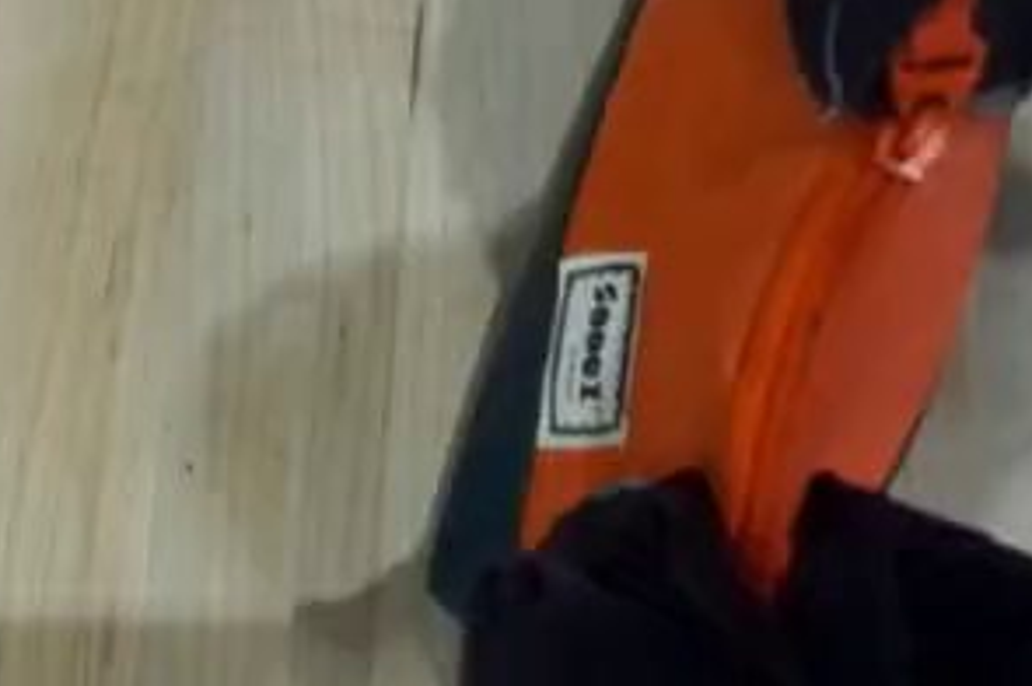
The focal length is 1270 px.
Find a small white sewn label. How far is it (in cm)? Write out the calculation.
Pixel: (603, 278)
Opposite edges: (581, 447), (602, 255)
Apparent size = √((602 − 581)² + (447 − 255)²) = 193 px
True size ≈ 3.3 cm
Depth = focal length × true size ÷ apparent size = 1270 × 3.3 ÷ 193 = 21.7 cm
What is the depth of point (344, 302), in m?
0.273
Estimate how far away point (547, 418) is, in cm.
22.1
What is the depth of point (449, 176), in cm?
28.6
